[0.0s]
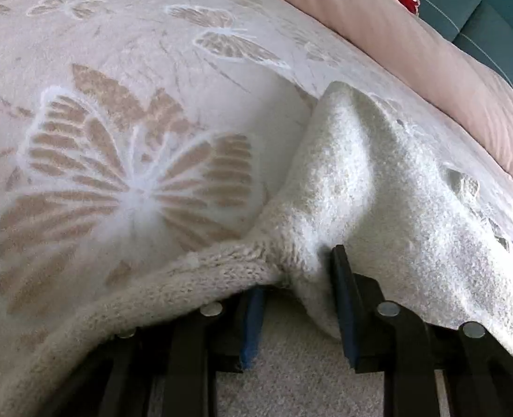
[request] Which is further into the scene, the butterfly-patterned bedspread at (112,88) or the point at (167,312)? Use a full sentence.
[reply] In terms of distance to the camera, between the butterfly-patterned bedspread at (112,88) and the point at (167,312) the larger belongs to the butterfly-patterned bedspread at (112,88).
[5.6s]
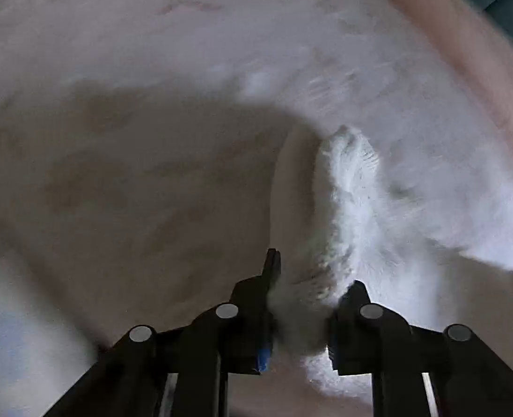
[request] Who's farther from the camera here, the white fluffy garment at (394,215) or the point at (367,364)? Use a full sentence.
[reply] Out of the white fluffy garment at (394,215) and the point at (367,364), the one further from the camera is the white fluffy garment at (394,215).
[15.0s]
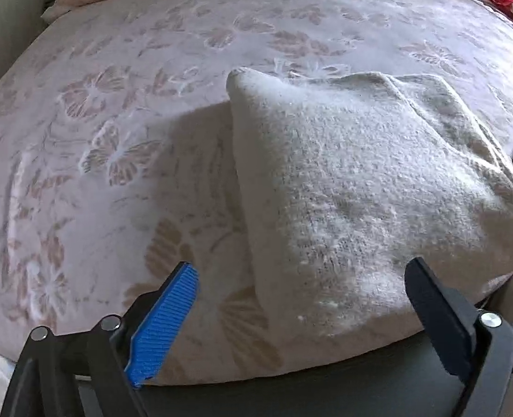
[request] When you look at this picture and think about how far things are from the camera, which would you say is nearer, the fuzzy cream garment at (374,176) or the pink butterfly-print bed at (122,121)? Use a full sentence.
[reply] In the comparison between the fuzzy cream garment at (374,176) and the pink butterfly-print bed at (122,121), the closer to the camera is the fuzzy cream garment.
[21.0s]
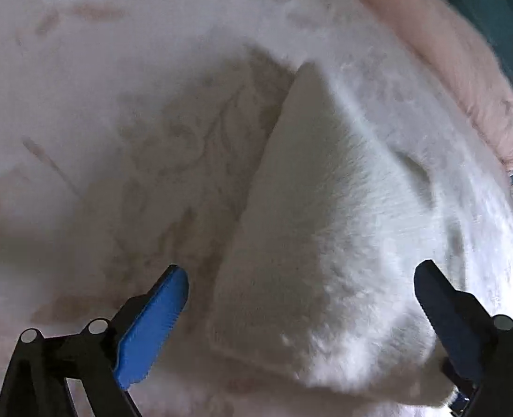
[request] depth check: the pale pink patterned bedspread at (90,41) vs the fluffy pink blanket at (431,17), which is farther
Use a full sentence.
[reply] Between the pale pink patterned bedspread at (90,41) and the fluffy pink blanket at (431,17), the greater distance from the camera belongs to the fluffy pink blanket.
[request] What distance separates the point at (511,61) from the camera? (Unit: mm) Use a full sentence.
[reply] Relative to the camera, the point at (511,61) sits at a depth of 1139 mm.
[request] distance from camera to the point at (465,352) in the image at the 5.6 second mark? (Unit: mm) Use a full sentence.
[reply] The z-distance from the camera to the point at (465,352) in the image at the 5.6 second mark is 52 mm.
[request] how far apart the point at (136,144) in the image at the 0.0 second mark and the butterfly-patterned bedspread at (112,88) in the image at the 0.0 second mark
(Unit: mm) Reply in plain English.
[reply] Straight-line distance, the point at (136,144) in the image at the 0.0 second mark to the butterfly-patterned bedspread at (112,88) in the image at the 0.0 second mark: 41 mm.
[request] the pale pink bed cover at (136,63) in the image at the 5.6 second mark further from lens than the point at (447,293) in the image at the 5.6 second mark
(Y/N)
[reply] N
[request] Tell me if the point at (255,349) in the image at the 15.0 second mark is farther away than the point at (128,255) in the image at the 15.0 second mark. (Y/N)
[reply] N
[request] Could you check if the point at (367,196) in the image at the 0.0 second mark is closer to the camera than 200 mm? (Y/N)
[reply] Y
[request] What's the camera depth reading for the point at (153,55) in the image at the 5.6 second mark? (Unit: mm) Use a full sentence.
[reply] The point at (153,55) in the image at the 5.6 second mark lies at roughly 230 mm from the camera.
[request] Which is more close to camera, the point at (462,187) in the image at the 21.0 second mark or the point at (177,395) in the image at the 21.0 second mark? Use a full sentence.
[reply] Of the two, the point at (462,187) in the image at the 21.0 second mark and the point at (177,395) in the image at the 21.0 second mark, the one nearest the camera is the point at (177,395) in the image at the 21.0 second mark.
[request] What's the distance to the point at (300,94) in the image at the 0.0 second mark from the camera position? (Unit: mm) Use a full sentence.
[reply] The camera is separated from the point at (300,94) in the image at the 0.0 second mark by 217 mm.
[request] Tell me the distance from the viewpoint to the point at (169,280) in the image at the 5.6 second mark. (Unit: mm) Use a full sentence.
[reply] Measured from the camera, the point at (169,280) in the image at the 5.6 second mark is 191 mm away.
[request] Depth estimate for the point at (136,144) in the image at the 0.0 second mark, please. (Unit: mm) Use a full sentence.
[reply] The point at (136,144) in the image at the 0.0 second mark appears at a camera distance of 112 mm.
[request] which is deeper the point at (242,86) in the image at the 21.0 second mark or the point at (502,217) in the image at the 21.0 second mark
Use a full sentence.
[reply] For the point at (242,86) in the image at the 21.0 second mark versus the point at (502,217) in the image at the 21.0 second mark, the deeper object is the point at (502,217) in the image at the 21.0 second mark.
